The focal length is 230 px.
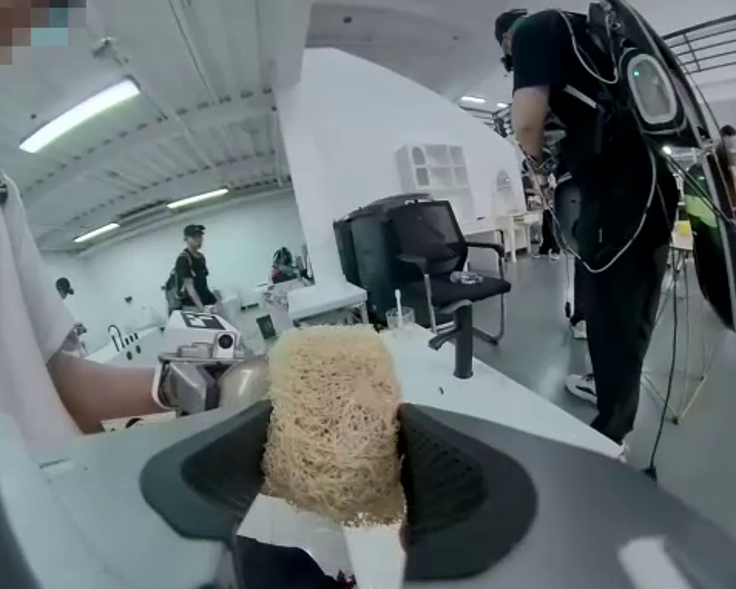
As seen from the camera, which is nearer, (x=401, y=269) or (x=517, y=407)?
(x=517, y=407)

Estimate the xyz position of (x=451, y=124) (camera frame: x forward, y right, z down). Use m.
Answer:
(3.201, 1.403, -2.700)

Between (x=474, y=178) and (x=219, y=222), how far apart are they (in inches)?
191.14

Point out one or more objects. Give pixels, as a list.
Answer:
- white tag (377, 571)
- loofah scrubber (330, 403)

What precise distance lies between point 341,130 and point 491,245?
93.93 inches

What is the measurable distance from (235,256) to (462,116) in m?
5.015

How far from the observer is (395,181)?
9.802 ft

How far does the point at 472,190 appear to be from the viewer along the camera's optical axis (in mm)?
3511

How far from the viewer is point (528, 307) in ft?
6.184

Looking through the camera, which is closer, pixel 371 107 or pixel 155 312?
pixel 371 107

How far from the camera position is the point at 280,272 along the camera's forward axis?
3071 millimetres

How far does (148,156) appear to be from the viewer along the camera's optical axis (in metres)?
2.022

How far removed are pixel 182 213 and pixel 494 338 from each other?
5.416 meters

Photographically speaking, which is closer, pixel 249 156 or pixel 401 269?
pixel 401 269

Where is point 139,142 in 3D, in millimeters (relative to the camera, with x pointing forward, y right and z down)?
(1522, -2404, -1665)

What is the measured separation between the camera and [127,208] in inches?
108.07

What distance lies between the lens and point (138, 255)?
340.3cm

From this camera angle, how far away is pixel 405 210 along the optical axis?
159.5cm
